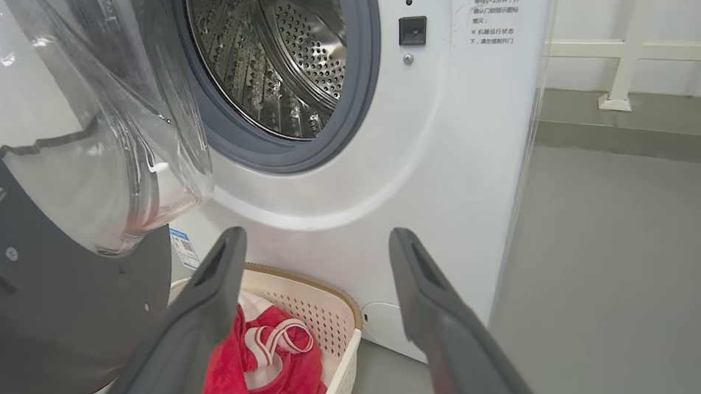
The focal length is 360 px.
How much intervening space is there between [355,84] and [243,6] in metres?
0.448

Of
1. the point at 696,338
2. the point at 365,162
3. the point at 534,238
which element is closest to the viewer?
the point at 365,162

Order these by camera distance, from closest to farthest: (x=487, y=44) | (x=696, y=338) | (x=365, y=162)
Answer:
(x=487, y=44) → (x=365, y=162) → (x=696, y=338)

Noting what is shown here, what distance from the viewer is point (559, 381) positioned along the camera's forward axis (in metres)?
0.485

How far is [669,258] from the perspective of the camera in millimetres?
634

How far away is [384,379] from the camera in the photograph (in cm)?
50.1

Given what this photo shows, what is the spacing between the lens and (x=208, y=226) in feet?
1.832

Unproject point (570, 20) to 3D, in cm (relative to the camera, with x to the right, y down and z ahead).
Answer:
(50.8, -40.9, 86.4)

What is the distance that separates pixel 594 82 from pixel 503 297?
653mm

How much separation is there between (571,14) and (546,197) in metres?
0.445

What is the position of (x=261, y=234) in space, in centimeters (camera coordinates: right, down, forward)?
(-12.6, 5.2, 50.4)

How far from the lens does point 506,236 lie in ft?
1.088

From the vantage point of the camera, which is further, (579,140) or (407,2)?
(579,140)

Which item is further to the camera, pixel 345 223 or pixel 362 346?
pixel 362 346

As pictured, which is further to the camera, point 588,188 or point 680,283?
point 588,188

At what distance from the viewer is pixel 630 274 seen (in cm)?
61.4

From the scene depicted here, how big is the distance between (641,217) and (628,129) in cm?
23.6

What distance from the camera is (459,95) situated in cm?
27.9

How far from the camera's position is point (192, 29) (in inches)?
17.96

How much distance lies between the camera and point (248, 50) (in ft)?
2.137

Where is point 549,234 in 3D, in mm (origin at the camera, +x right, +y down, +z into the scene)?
(355, 65, 694)

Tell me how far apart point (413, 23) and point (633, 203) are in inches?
27.04

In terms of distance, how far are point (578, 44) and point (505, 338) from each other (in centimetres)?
70.1
